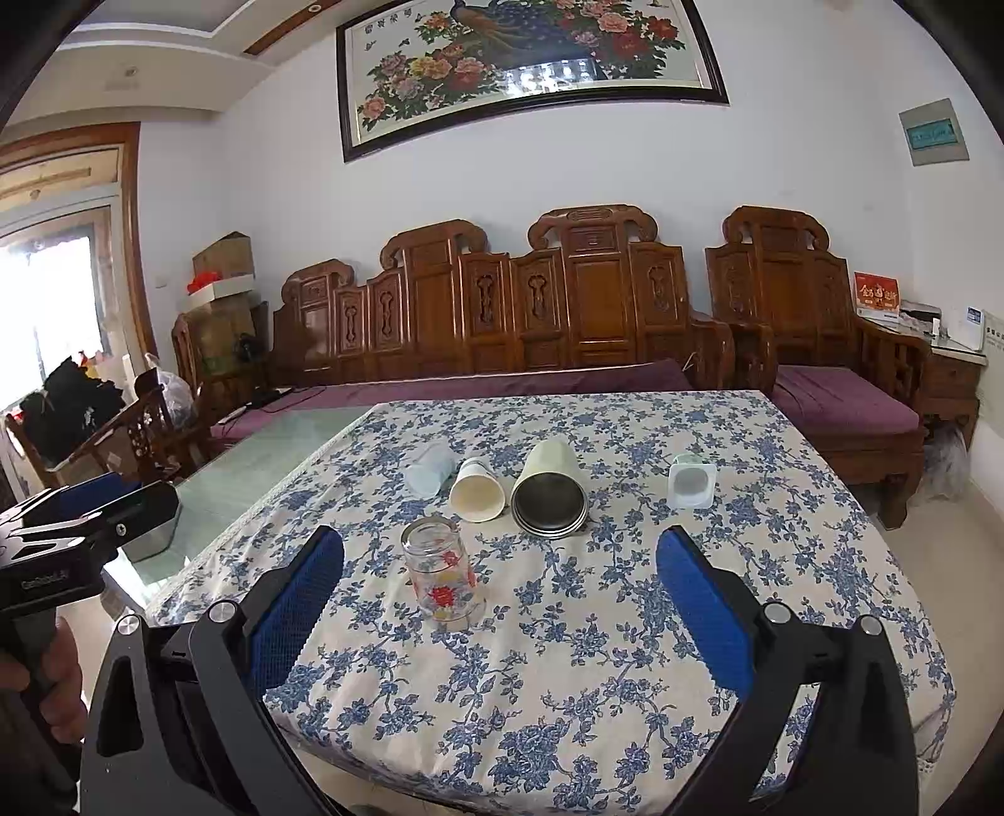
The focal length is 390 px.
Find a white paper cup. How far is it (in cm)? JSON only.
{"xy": [477, 492], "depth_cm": 50.0}
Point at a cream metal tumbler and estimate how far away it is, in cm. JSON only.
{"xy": [551, 492], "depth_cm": 46.2}
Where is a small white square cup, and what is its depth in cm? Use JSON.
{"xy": [690, 483], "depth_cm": 45.2}
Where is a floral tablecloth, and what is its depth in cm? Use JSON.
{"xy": [563, 678], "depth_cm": 27.6}
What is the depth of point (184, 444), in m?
1.454
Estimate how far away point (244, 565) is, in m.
0.437
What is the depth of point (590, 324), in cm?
145.5
